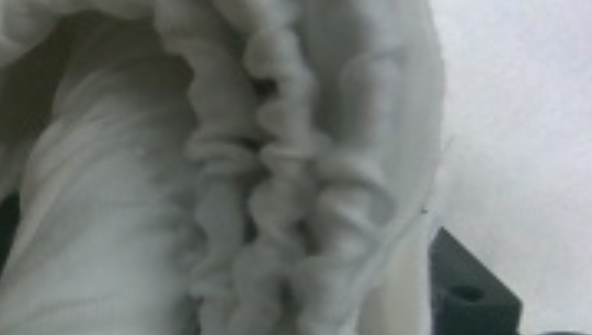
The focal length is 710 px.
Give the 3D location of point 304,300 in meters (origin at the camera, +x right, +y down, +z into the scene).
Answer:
(0.001, 0.012, 0.067)

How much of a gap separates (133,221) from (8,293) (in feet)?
0.05

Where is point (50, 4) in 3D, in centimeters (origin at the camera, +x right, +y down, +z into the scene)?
(-2.9, -1.9, 8.1)

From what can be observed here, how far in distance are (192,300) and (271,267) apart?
0.039 feet

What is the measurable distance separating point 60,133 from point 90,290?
0.074 ft

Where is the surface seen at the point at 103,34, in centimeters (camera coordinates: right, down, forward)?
(-2.4, -1.7, 8.8)

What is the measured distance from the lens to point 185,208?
0.257 feet

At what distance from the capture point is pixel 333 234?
0.220 feet

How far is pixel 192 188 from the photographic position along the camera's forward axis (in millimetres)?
79

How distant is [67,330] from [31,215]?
0.056 ft

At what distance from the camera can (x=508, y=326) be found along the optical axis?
83 mm

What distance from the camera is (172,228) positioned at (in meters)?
0.08

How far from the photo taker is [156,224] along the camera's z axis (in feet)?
0.25

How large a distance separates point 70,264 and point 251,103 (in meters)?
0.03

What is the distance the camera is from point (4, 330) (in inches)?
2.77

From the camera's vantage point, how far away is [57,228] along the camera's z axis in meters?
0.08

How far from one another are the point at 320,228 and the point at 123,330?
0.92 inches

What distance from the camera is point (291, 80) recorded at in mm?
67
